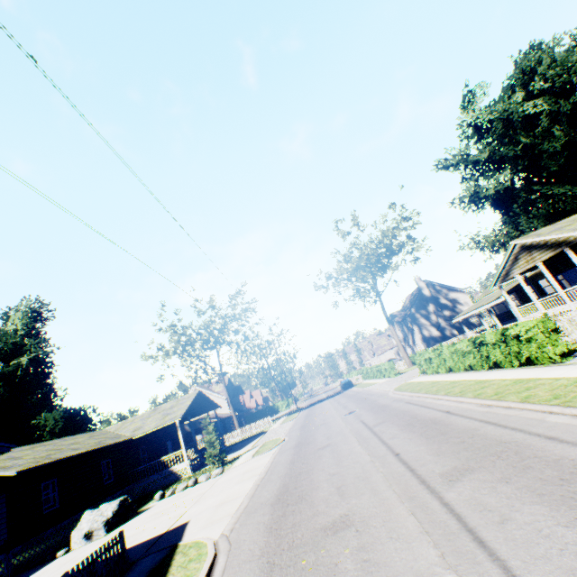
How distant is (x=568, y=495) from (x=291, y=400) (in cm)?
7972

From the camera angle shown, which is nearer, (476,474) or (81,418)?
(476,474)

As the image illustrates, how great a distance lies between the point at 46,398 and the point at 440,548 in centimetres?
8377

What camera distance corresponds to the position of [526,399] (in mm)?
8383

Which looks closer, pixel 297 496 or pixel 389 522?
pixel 389 522

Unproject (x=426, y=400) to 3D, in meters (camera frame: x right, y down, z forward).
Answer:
(6.89, 5.59, 14.37)

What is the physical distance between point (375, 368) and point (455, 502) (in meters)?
36.5

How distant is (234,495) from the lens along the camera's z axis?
11539 mm

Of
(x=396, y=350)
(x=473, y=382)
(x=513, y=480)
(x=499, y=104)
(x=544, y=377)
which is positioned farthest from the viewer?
(x=396, y=350)

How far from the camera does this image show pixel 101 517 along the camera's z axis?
15.0 meters

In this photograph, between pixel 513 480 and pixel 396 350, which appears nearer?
pixel 513 480

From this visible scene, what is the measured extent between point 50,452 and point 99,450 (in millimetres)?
3443

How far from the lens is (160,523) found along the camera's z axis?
1231 centimetres

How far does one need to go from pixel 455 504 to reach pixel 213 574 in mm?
5253

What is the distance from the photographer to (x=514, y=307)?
83.4 feet

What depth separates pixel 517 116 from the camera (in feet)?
138

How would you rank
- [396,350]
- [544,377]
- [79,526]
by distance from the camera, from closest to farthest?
1. [544,377]
2. [79,526]
3. [396,350]

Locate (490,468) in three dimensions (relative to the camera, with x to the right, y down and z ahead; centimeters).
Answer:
(404, 359, 575)

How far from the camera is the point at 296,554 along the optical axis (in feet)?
18.5

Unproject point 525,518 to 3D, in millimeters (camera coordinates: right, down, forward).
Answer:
(3345, 3256, 4078)

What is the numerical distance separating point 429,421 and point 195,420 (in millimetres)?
42689

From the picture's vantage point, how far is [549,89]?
43.7 m

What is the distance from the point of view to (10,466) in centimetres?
1577
